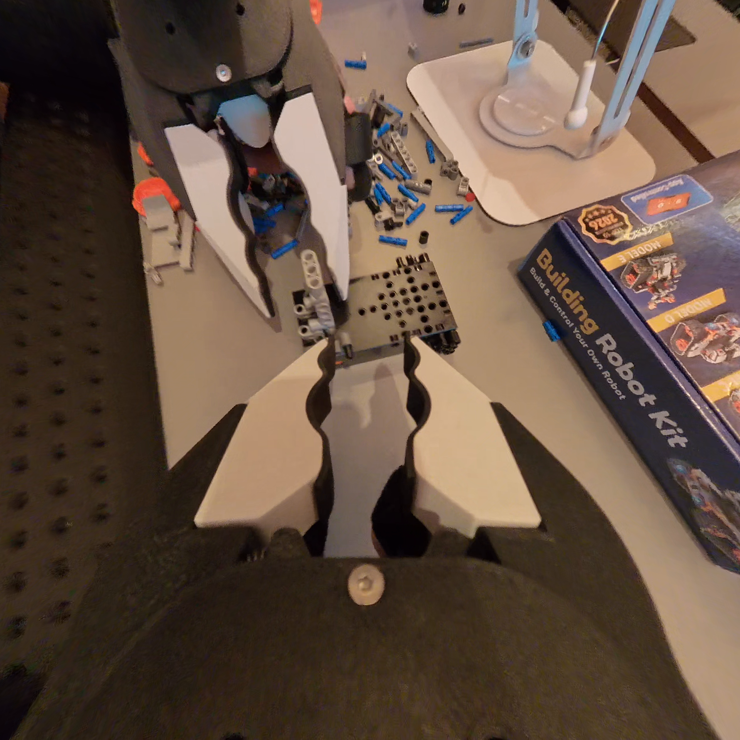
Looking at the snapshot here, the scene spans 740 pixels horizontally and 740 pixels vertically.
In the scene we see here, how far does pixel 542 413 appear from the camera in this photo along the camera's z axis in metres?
0.21

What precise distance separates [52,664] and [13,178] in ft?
1.16

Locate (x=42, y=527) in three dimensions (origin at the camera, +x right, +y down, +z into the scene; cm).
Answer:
(-18.7, 9.0, 17.7)

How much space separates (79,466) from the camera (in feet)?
0.62

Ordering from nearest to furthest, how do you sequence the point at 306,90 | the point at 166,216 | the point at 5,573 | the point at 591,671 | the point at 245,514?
the point at 591,671 → the point at 245,514 → the point at 306,90 → the point at 5,573 → the point at 166,216

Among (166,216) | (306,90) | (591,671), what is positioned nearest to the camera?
(591,671)

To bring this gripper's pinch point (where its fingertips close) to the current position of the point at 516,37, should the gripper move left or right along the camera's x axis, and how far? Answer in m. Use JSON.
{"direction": "right", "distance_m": 0.141}

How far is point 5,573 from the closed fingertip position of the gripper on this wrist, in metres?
0.24

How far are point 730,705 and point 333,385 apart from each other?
28.0 centimetres

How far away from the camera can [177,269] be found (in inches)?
10.06

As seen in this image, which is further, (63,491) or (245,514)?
(63,491)

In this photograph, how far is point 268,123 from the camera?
0.17 m

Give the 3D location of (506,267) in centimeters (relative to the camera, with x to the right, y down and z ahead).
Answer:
(11.2, -8.4, 25.4)

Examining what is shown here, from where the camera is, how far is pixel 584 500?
0.07m

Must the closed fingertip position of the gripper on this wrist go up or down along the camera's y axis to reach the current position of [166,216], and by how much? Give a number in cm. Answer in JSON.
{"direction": "up", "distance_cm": 11.5}

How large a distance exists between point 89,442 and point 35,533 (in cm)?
5.3

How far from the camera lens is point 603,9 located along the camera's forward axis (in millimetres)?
362

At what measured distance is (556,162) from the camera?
0.28 meters

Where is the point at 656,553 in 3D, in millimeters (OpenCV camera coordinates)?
(172, 111, 187)

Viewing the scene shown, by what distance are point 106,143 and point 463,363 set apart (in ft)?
1.21

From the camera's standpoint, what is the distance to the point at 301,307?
209 mm

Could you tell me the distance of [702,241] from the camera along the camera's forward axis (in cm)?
18.5

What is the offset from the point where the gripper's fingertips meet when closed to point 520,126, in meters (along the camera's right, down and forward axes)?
(0.139, -0.210, 0.135)

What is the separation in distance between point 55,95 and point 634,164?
542 mm

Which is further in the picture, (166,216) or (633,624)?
(166,216)

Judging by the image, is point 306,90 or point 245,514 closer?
point 245,514
